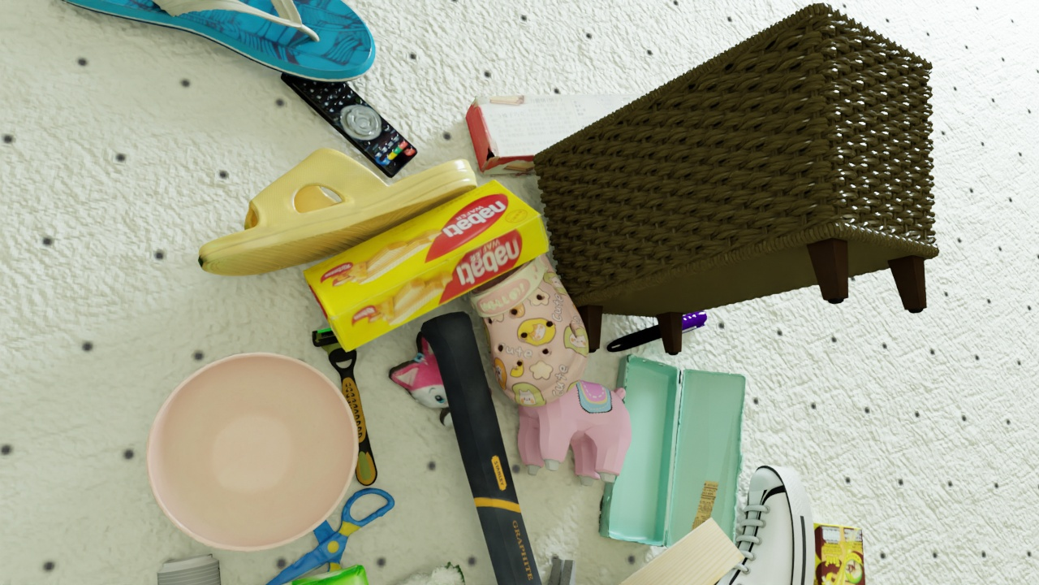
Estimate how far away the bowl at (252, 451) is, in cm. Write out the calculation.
Edge pixels: (146, 454), (357, 454)
Actual span parallel to the image plane ≈ 16.8 cm
Span in pixels = 357 - 146 = 211 px
Focal length ≈ 740 px
Depth = focal length × actual span / span in pixels = 740 × 16.8 / 211 = 58.9 cm
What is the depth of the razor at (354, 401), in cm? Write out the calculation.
Edge pixels: (324, 328), (374, 483)
Actual span parallel to the image plane ≈ 14.4 cm
Span in pixels = √((374 - 324)² + (483 - 328)²) = 163 px
Depth = focal length × actual span / span in pixels = 740 × 14.4 / 163 = 65.4 cm
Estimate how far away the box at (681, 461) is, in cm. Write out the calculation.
Edge pixels: (659, 361), (659, 546)
Actual span parallel to the image plane ≈ 18.7 cm
Span in pixels = 546 - 361 = 185 px
Depth = focal length × actual span / span in pixels = 740 × 18.7 / 185 = 74.8 cm
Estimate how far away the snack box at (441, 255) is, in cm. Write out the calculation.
Edge pixels: (324, 316), (535, 210)
Actual span parallel to the image plane ≈ 20.9 cm
Span in pixels = √((535 - 324)² + (316 - 210)²) = 236 px
Depth = focal length × actual span / span in pixels = 740 × 20.9 / 236 = 65.5 cm
